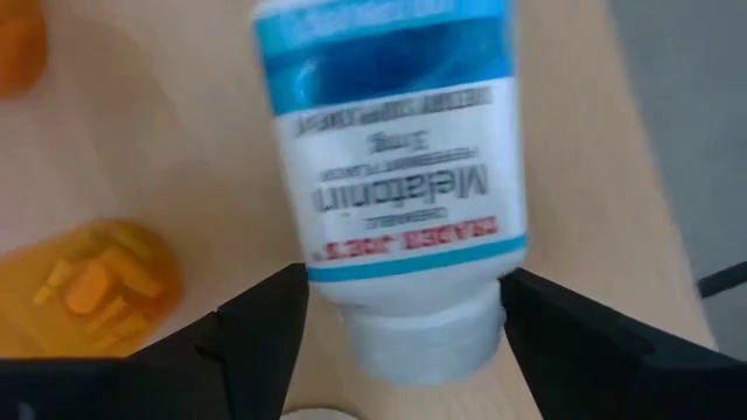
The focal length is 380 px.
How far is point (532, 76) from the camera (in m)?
0.107
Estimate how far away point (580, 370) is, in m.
0.070
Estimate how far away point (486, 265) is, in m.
0.079
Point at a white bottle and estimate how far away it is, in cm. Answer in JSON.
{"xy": [390, 81], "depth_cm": 6.9}
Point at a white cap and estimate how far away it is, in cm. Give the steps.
Pixel: (428, 349)
Edges: (356, 354), (502, 325)
Size in the image = sqrt((502 - 356)**2 + (354 - 325)**2) = 149 px
True size ~ 3.6 cm
Depth = focal length * true size / size in the image = 380 * 3.6 / 149 = 9.2 cm
